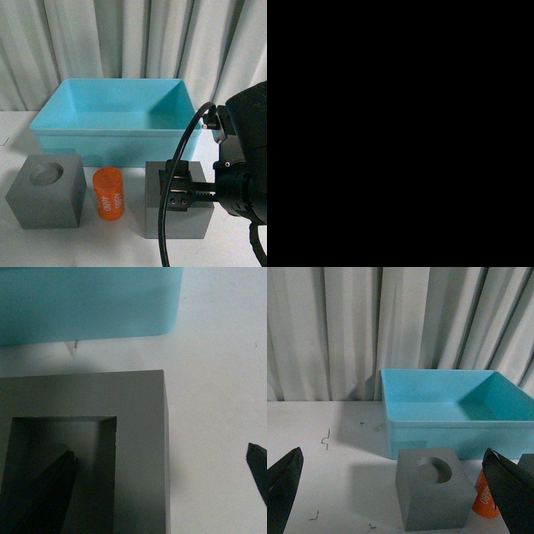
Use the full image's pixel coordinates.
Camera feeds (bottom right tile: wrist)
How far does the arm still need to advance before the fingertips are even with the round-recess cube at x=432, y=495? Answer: Approx. 0.109 m
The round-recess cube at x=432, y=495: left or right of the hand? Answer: Right
